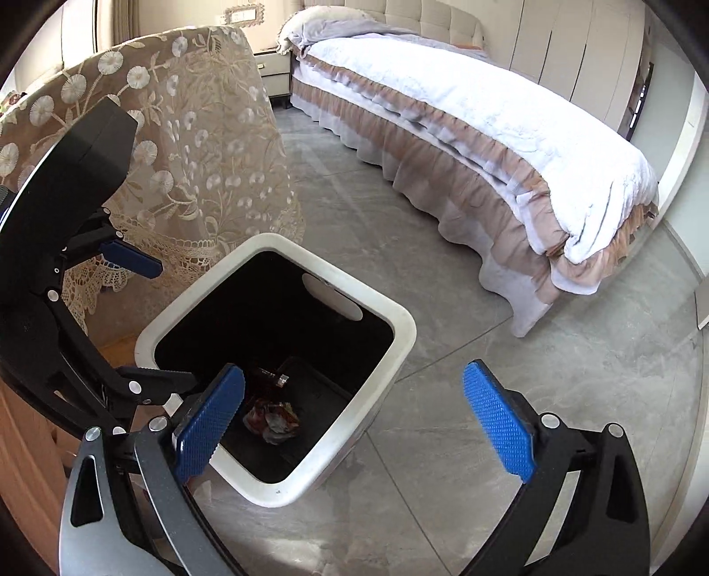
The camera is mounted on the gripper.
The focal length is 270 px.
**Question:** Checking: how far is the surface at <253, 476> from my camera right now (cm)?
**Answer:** 15.6 cm

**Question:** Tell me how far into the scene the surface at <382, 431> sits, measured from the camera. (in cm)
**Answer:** 43.5 cm

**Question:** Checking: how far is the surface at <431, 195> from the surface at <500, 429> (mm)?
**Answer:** 714 mm

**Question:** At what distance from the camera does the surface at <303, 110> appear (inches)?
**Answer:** 54.0 in

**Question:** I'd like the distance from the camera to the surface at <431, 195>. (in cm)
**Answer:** 69.8 cm

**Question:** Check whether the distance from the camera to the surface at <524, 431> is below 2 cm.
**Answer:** nope

